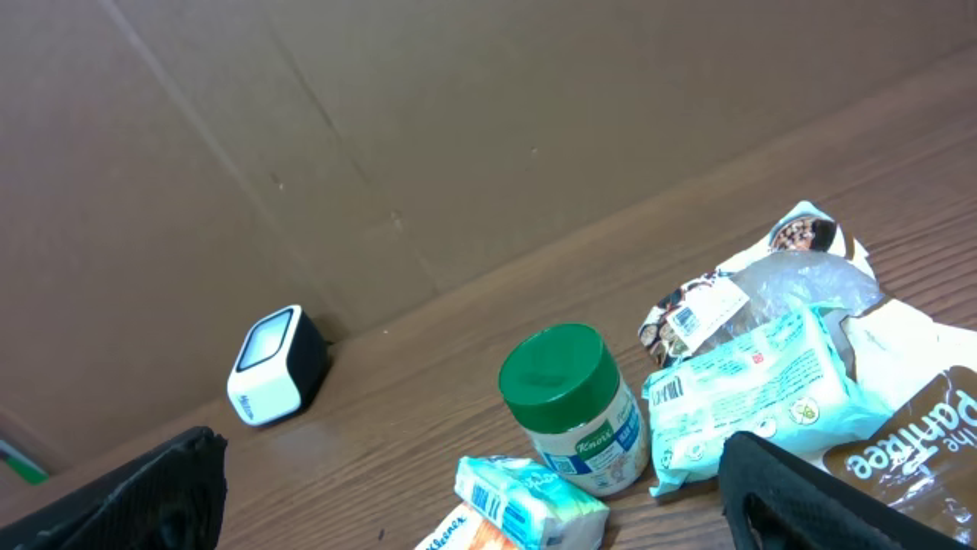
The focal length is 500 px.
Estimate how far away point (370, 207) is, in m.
0.62
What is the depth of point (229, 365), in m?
0.75
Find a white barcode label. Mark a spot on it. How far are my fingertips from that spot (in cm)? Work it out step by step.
Where the fingertips would meet: pixel (482, 455), depth ≈ 9.5 cm
White barcode label: pixel (713, 300), depth ≈ 32.6 cm
Forward = object depth - fingertip depth = 32.6 - 9.5 = 23.1 cm
Right of the fingertips ≈ 15.2 cm
Down from the fingertips ≈ -1.7 cm
Total distance = √(forward² + right² + down²) = √(23.1² + 15.2² + (-1.7)²) = 27.7 cm
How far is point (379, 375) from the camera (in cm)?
56.2
